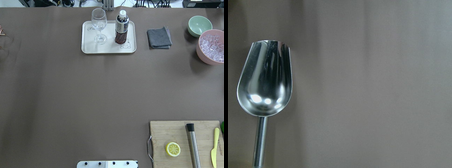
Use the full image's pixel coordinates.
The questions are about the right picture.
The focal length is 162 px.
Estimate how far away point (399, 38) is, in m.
0.338
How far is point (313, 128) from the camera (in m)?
0.344
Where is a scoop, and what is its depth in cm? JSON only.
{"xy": [264, 80], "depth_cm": 29.4}
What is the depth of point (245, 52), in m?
0.321
